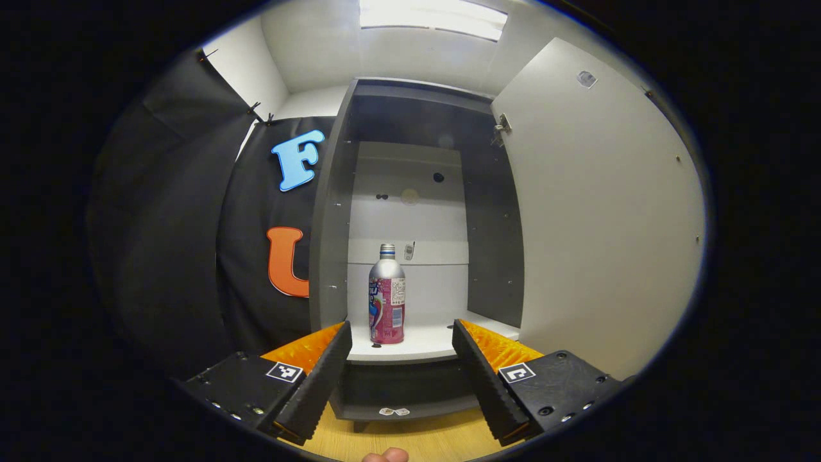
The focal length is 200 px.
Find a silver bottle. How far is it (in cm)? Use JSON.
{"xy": [386, 278], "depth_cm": 32.0}
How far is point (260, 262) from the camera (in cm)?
63.0
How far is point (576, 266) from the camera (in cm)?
21.9
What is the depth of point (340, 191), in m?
0.382
